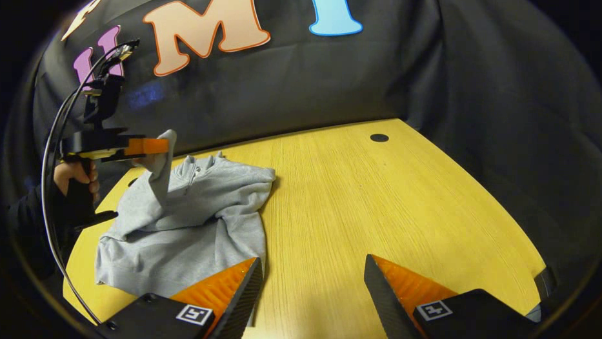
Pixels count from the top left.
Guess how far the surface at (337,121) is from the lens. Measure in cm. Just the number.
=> 69
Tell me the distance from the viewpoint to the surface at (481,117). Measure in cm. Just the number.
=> 54
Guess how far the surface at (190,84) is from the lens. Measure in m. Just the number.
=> 0.55
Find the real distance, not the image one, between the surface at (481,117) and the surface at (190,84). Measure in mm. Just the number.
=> 1035
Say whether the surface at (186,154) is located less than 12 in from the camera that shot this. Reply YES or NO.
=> NO
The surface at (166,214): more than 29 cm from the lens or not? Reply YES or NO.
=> YES
